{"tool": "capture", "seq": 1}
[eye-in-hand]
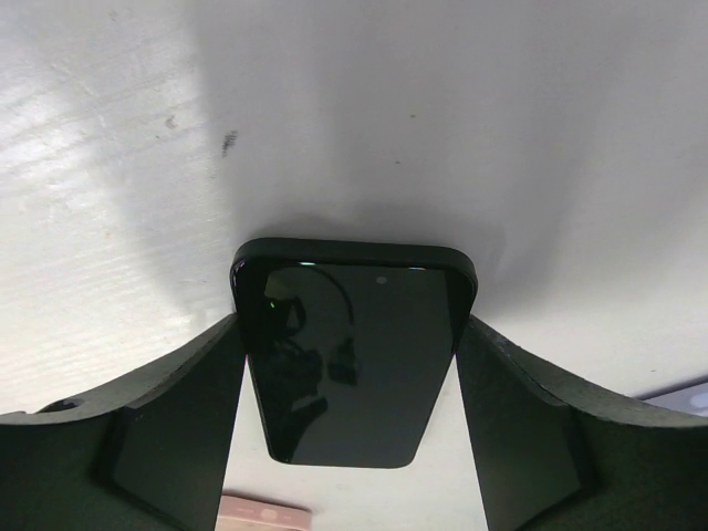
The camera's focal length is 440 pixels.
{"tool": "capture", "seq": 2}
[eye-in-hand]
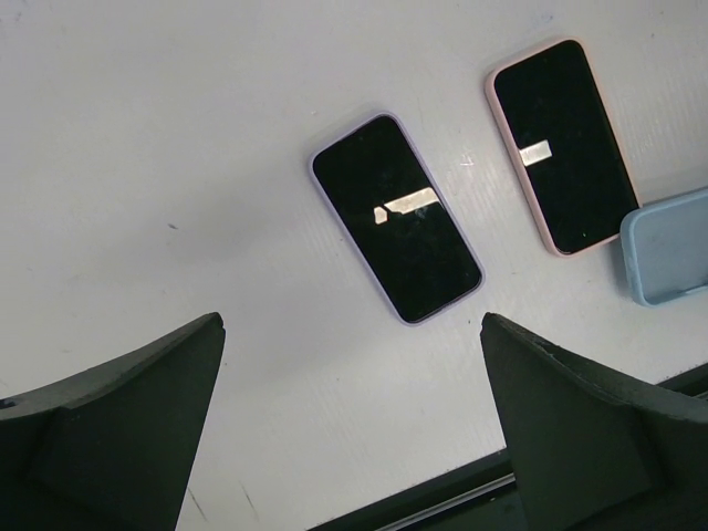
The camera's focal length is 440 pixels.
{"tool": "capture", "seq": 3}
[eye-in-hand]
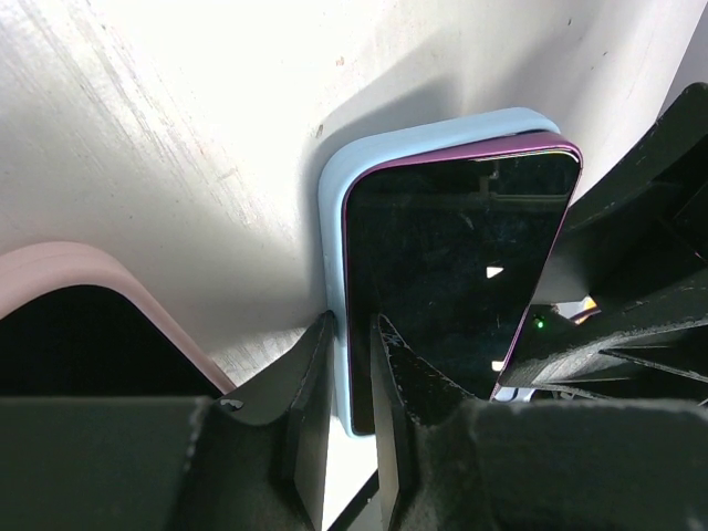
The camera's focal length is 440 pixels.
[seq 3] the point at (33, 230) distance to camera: 0.07 m
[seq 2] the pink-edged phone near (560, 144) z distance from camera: 0.31 m
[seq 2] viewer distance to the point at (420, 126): 0.32 m
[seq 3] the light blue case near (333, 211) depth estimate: 0.11 m
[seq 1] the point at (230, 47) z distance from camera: 0.09 m
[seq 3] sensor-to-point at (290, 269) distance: 0.12 m
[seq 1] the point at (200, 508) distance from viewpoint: 0.10 m
